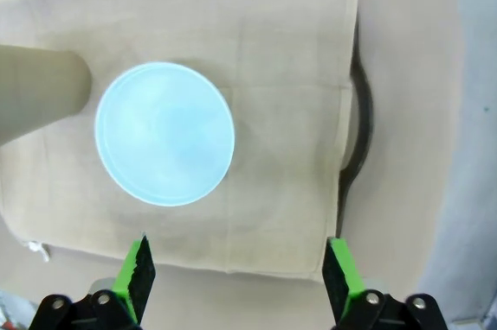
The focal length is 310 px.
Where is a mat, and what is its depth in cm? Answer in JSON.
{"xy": [291, 57], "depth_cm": 25.7}
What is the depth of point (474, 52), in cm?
97.7
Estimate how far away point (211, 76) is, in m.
0.27
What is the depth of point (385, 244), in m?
0.30
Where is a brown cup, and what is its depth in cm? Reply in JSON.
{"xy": [14, 99], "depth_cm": 17.1}
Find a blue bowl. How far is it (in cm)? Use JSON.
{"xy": [165, 135], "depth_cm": 24.0}
